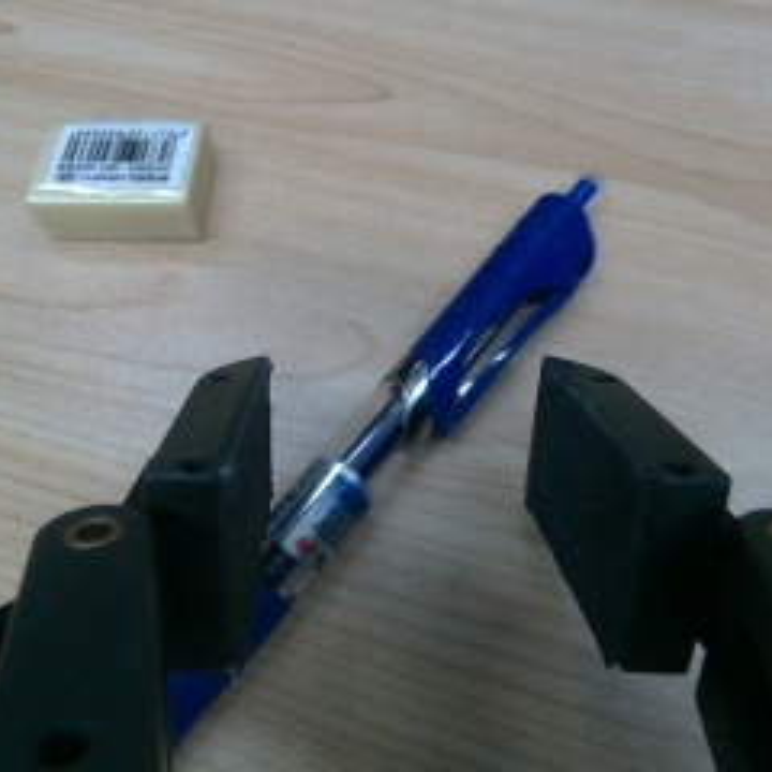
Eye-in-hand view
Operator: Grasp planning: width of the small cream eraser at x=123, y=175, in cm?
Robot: 2.3
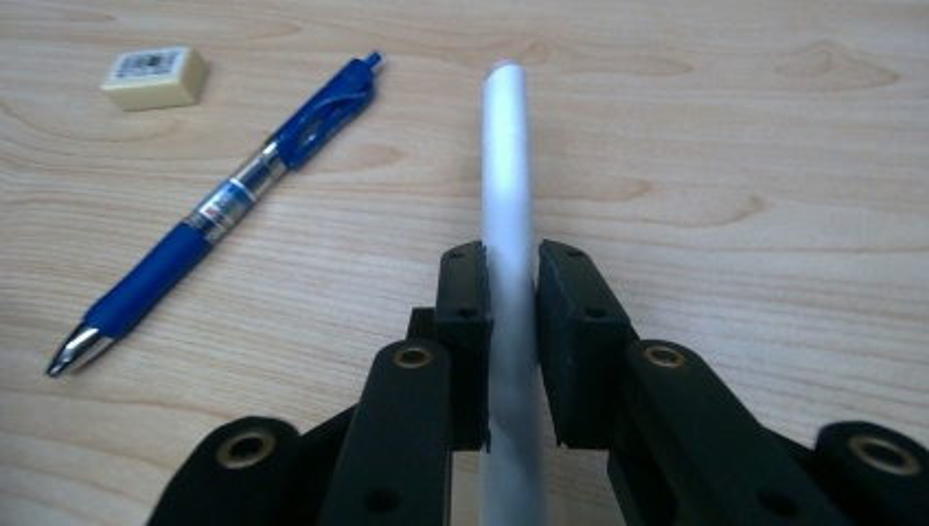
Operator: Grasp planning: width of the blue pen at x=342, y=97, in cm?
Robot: 1.2
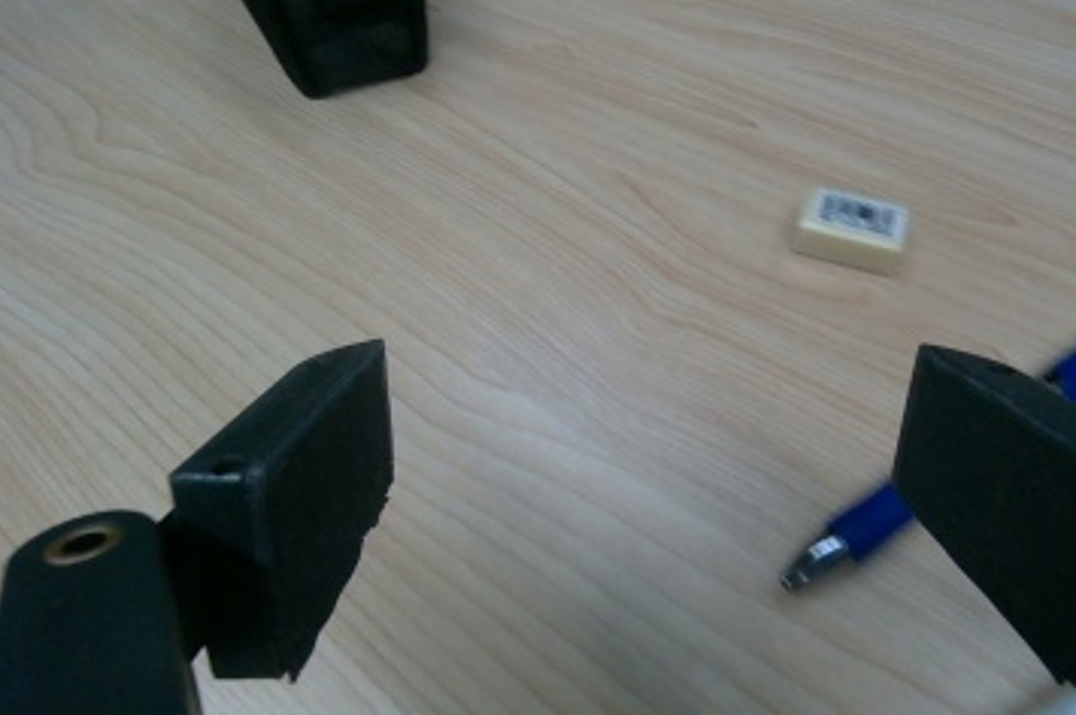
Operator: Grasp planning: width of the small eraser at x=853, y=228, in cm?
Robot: 3.1
